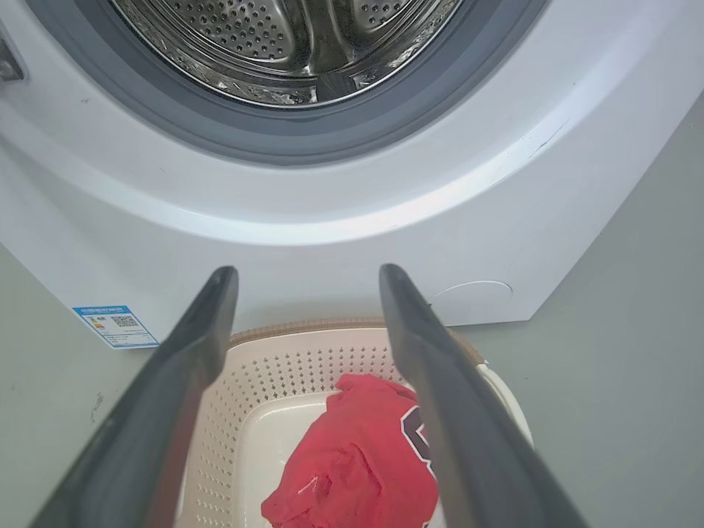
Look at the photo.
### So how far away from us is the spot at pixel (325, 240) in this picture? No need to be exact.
359 mm.

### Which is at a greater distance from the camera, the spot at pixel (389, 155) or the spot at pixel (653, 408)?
The spot at pixel (653, 408) is the farther one.

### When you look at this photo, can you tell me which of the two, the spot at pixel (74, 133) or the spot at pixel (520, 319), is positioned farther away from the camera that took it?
The spot at pixel (520, 319), by depth.

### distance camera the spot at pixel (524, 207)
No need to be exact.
352 mm or so.

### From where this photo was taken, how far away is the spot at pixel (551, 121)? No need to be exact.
It's 294 mm away.

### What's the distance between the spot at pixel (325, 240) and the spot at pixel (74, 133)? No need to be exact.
I get 230 mm.

